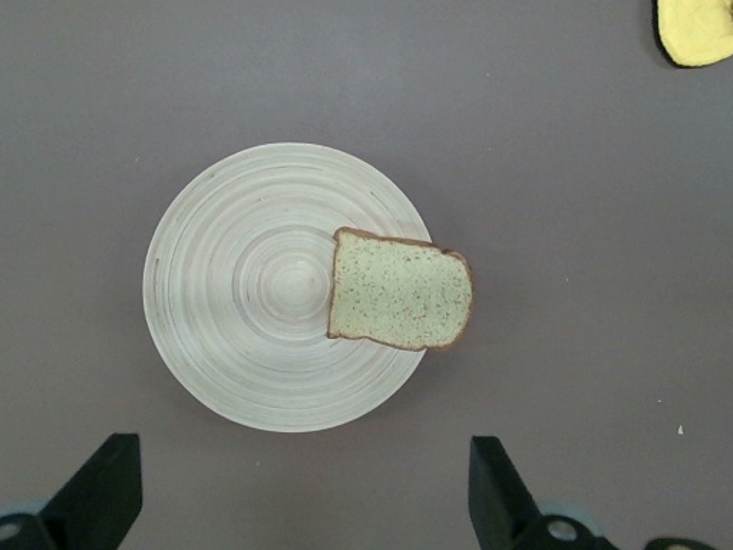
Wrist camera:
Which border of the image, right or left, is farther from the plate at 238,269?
Right.
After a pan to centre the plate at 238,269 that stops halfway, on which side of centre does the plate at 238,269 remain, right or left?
Left.
